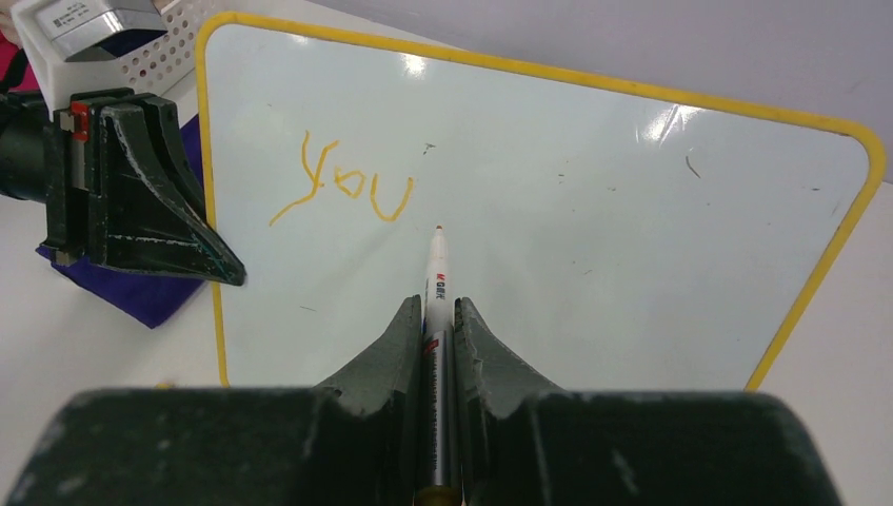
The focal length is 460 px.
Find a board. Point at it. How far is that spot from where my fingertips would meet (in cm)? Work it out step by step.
Where the fingertips would meet: at (439, 306), depth ≈ 15.0 cm
Board: at (646, 208), depth ≈ 23.6 cm
Forward = object depth - fingertip depth = 23.6 - 15.0 = 8.6 cm
Right of the fingertips ≈ 10.7 cm
Down from the fingertips ≈ -4.1 cm
Distance = √(forward² + right² + down²) = √(8.6² + 10.7² + (-4.1)²) = 14.3 cm
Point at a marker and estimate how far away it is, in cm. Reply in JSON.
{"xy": [438, 480], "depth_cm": 8.3}
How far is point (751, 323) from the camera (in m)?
0.244
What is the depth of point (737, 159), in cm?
21.7
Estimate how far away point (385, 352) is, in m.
0.097
